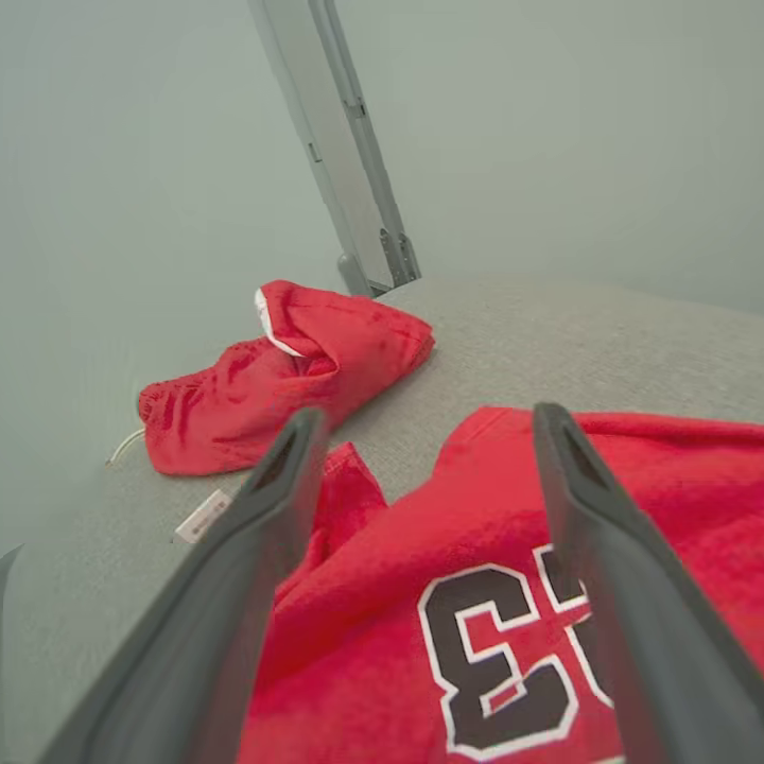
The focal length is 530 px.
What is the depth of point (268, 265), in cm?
98.9
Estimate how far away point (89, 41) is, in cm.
74.0
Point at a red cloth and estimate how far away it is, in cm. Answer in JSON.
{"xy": [253, 399], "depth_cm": 34.5}
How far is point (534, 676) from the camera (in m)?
0.169
